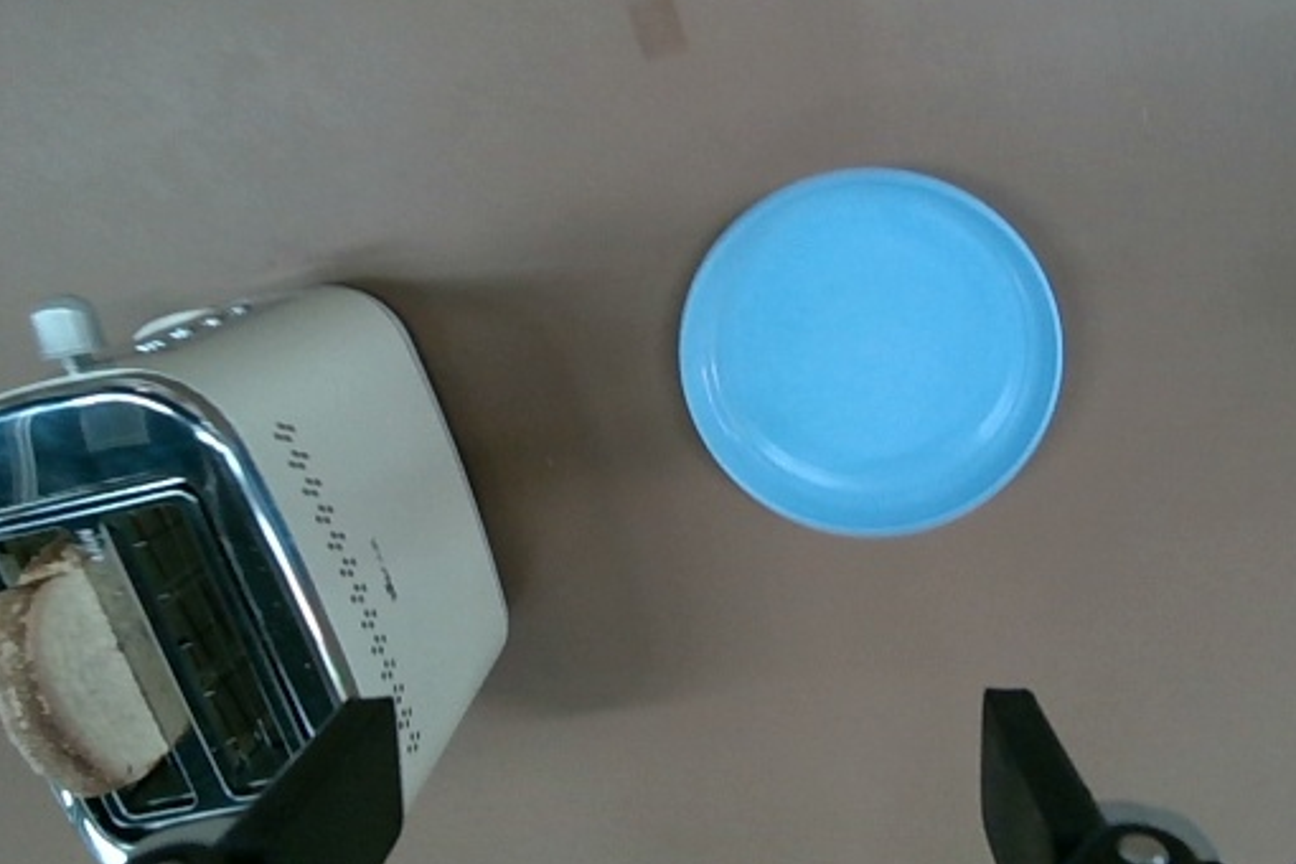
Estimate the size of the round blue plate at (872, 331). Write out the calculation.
Real size ~ 19.9 cm
Opposite edges: (682, 351), (1060, 351)
Size in pixels = 1060 - 682 = 378 px
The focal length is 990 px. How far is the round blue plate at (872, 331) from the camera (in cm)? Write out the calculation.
Depth = focal length * real size / size in pixels = 990 * 19.9 / 378 = 52.1 cm
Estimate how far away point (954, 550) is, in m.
0.569
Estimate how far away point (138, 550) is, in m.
0.402
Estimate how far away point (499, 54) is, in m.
0.512
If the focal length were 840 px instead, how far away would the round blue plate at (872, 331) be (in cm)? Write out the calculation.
Depth = focal length * real size / size in pixels = 840 * 19.9 / 378 = 44.2 cm
